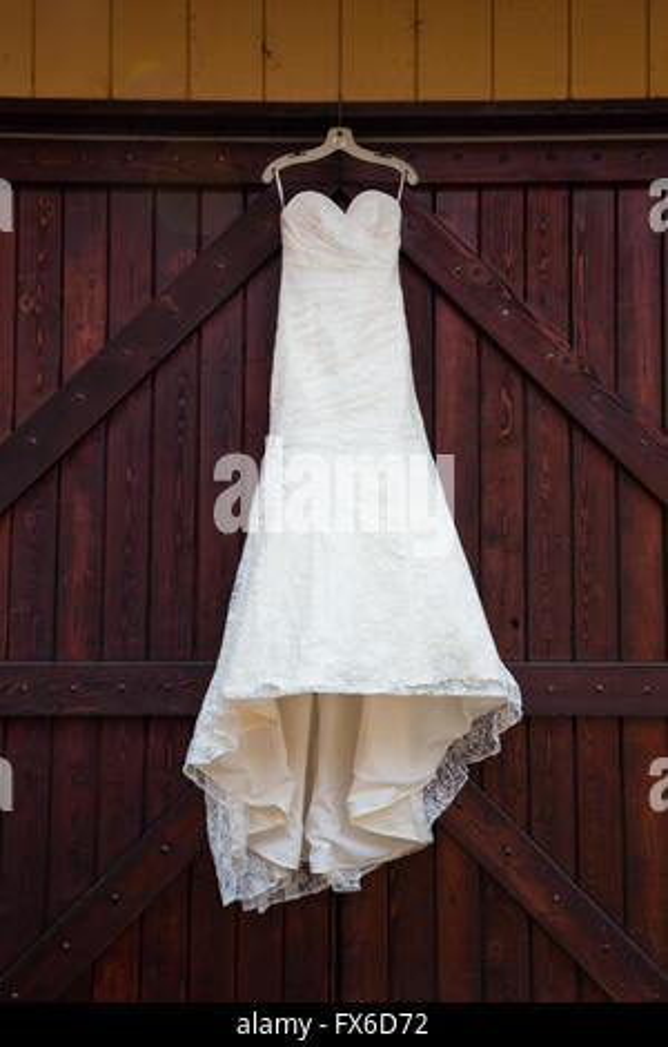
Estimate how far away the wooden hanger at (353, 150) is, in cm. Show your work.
Endpoints: (261, 175), (419, 177)
Actual size ≈ 39.3 cm
Apparent size = √((419 - 261)² + (177 - 175)²) = 158 px
Focal length ≈ 980 px
Distance = focal length × actual size / apparent size = 980 × 39.3 / 158 = 243.8 cm
